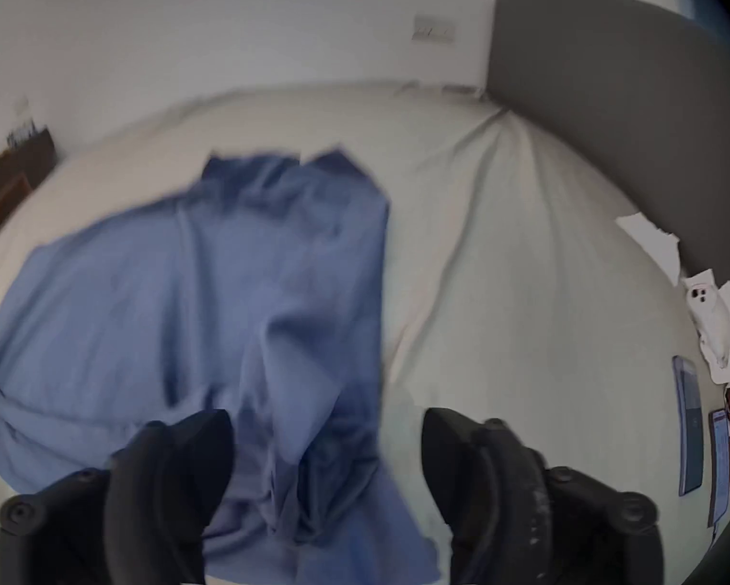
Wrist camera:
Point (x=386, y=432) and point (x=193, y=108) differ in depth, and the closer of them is point (x=386, y=432).
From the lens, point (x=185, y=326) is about 18.9 centimetres away.
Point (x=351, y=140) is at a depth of 43.8 centimetres.
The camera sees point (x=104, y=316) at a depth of 18.7 centimetres.
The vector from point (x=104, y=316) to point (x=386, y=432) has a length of 28.4 centimetres.
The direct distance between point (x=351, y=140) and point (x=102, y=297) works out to 45.0 centimetres.
